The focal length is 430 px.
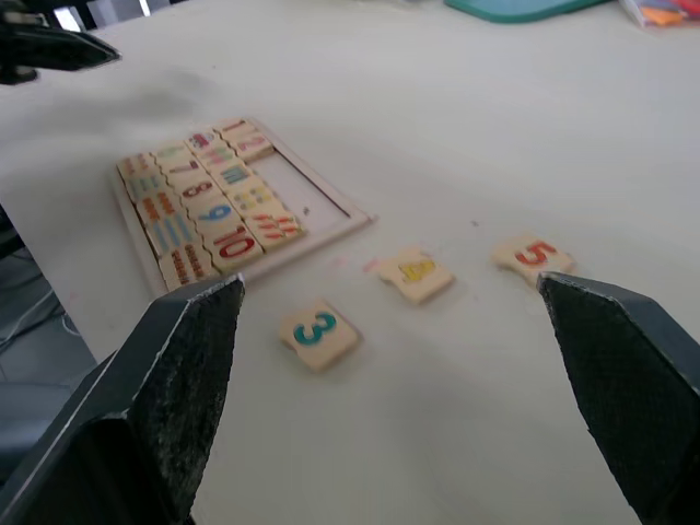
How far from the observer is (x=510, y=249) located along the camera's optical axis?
230 millimetres

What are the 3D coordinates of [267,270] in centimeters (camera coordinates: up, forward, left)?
(-0.7, 24.2, 4.6)

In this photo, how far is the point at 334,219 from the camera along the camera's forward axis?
10.61 inches

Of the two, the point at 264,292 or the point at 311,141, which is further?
the point at 311,141

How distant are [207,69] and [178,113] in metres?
0.106

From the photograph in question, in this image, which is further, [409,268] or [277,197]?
[277,197]

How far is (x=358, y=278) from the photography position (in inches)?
9.14

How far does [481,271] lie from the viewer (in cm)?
22.5

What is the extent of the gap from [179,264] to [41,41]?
0.242 metres

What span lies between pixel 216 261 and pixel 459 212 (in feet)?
0.485

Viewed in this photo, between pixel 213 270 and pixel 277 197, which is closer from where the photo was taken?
pixel 213 270

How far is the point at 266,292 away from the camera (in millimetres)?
233

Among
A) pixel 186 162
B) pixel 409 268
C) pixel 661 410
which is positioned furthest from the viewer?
pixel 186 162

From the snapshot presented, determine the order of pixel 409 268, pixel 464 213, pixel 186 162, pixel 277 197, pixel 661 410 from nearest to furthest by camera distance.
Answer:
pixel 661 410
pixel 409 268
pixel 464 213
pixel 277 197
pixel 186 162

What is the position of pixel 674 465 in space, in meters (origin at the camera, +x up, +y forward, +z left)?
(-0.030, 0.062, -0.047)

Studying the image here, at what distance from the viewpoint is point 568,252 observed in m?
0.227

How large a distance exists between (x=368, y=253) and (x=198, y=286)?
165 mm

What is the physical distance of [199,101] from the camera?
0.425m

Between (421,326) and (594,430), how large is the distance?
0.124 meters

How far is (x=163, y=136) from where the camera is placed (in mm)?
380

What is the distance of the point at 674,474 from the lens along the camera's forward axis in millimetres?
62

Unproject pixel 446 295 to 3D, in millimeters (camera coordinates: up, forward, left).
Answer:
(-19, 216, -49)
